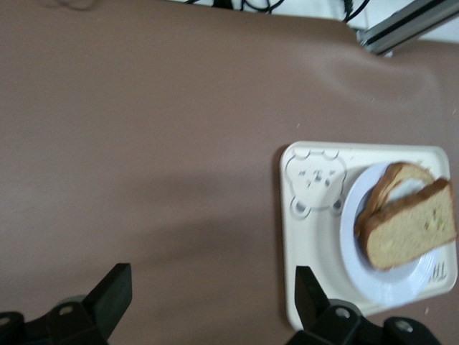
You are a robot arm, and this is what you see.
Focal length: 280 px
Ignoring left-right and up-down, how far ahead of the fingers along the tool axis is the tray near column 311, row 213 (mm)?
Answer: The forward offset of the tray near column 311, row 213 from the gripper's fingertips along the tool axis is 253 mm.
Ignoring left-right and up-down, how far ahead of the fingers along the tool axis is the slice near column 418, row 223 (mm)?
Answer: The forward offset of the slice near column 418, row 223 from the gripper's fingertips along the tool axis is 251 mm.
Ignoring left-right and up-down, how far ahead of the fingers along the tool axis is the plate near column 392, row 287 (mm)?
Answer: The forward offset of the plate near column 392, row 287 from the gripper's fingertips along the tool axis is 291 mm.
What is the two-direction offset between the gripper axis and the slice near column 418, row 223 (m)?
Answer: To line the gripper up with the slice near column 418, row 223 in its own frame, it should move 0.292 m right and 0.031 m down.
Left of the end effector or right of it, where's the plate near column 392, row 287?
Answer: In this image, the plate near column 392, row 287 sits on the gripper's right.
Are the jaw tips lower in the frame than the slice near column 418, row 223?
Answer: Yes.
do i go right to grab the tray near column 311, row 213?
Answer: Yes.
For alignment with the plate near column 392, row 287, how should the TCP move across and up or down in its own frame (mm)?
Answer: The alignment correction needed for the plate near column 392, row 287 in the gripper's frame is 282 mm right and 153 mm down.
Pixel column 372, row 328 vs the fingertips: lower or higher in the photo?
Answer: Pixel column 372, row 328 is lower in the photo.
